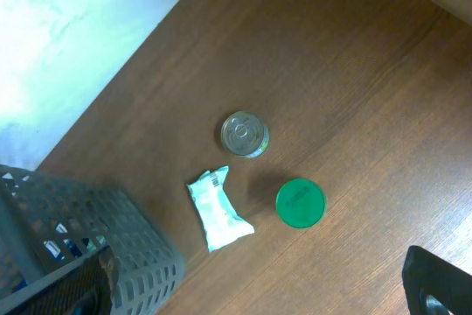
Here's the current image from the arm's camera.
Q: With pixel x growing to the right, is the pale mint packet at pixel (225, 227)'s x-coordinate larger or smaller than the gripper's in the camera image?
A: Smaller.
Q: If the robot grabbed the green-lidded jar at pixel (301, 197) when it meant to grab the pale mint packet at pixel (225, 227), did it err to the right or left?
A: Right.
